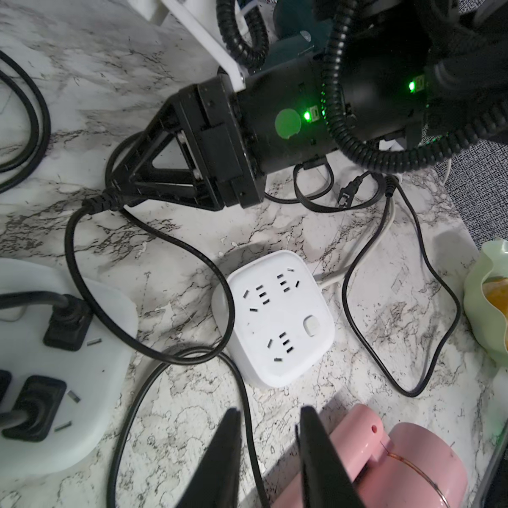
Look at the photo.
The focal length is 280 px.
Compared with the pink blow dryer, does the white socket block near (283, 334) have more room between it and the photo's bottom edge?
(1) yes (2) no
1
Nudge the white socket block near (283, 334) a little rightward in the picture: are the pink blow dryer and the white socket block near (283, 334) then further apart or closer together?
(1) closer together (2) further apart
1
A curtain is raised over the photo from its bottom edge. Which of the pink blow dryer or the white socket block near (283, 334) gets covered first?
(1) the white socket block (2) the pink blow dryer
2
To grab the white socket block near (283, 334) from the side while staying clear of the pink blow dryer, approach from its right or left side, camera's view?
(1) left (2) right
1
